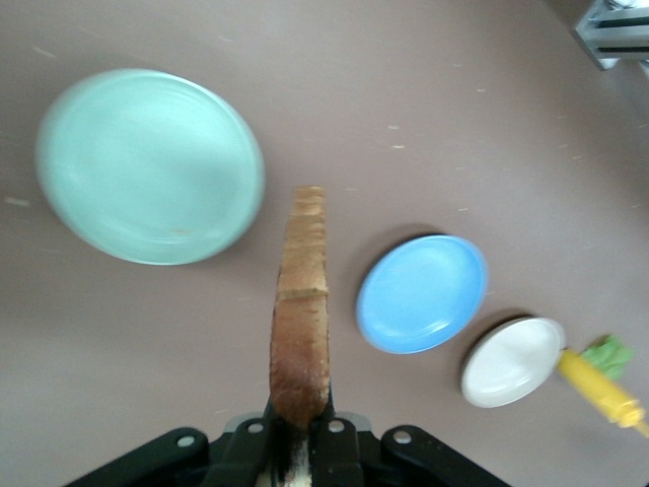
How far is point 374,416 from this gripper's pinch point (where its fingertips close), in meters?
0.549

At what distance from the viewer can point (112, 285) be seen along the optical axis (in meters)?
0.461

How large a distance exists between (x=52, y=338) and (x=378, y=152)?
453 millimetres

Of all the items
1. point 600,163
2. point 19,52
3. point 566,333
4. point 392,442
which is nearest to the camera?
point 392,442

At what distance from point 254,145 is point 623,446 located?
112.2cm

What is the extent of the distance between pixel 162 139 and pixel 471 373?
586 mm

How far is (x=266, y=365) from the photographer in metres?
0.566

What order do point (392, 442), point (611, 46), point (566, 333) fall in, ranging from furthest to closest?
point (566, 333)
point (611, 46)
point (392, 442)

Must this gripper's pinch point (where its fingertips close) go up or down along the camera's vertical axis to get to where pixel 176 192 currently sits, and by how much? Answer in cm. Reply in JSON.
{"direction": "up", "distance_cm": 12.2}

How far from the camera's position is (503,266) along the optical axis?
23.63 inches

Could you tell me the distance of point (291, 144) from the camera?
1.458ft

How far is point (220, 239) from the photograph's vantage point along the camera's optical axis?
0.451 m

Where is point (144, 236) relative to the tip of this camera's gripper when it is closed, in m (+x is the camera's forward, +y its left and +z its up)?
(0.265, 0.191, 0.074)

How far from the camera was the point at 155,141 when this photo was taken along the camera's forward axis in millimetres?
398

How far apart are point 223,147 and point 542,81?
0.399 metres

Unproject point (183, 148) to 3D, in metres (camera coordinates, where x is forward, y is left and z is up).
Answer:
(0.407, 0.151, 0.103)

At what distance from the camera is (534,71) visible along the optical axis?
1.573 ft

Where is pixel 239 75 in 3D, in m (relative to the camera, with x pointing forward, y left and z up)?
(0.403, 0.091, 0.178)

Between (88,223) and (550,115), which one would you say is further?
(550,115)

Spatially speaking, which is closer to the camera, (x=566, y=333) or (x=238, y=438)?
(x=238, y=438)

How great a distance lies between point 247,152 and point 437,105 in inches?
9.19

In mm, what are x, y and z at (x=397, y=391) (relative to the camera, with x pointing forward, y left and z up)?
(651, -115, -238)

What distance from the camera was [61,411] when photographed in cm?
51.1

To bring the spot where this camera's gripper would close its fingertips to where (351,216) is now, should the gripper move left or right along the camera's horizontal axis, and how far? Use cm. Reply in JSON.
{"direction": "right", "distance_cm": 4.0}

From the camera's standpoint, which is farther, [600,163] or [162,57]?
[600,163]

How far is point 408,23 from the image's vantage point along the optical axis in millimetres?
424

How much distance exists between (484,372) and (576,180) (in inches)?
13.56
